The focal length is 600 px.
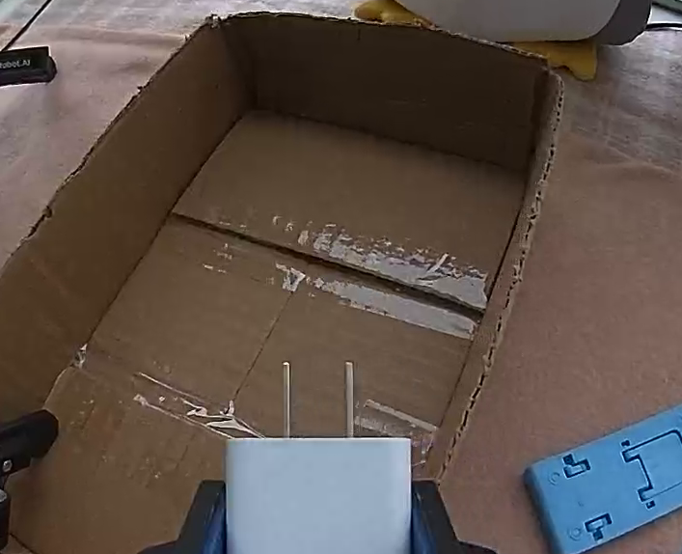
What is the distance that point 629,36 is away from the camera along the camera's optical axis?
0.31 meters

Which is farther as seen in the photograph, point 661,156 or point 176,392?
point 661,156

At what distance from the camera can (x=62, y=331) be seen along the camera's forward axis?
236 millimetres

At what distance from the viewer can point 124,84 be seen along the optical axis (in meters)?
0.36

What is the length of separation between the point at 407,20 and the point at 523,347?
0.23 metres

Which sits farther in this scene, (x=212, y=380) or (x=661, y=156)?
(x=661, y=156)

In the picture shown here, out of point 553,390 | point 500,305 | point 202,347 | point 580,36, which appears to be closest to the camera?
point 500,305

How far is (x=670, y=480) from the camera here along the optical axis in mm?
190

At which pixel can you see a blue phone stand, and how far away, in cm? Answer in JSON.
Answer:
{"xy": [625, 481], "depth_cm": 19.1}

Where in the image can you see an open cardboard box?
(524, 209)

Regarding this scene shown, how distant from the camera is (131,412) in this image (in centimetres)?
22.8

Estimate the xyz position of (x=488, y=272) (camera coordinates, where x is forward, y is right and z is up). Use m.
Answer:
(0.244, 0.061, 0.002)

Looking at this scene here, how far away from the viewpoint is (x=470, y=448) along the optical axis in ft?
0.69

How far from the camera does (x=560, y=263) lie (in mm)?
251

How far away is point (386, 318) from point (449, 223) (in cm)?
5.4

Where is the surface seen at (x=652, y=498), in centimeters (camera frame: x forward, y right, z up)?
(18.7, 11.6, -7.8)

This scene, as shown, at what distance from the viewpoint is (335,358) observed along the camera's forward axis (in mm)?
233

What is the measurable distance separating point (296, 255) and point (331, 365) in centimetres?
5.5

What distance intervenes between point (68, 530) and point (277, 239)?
15.3cm
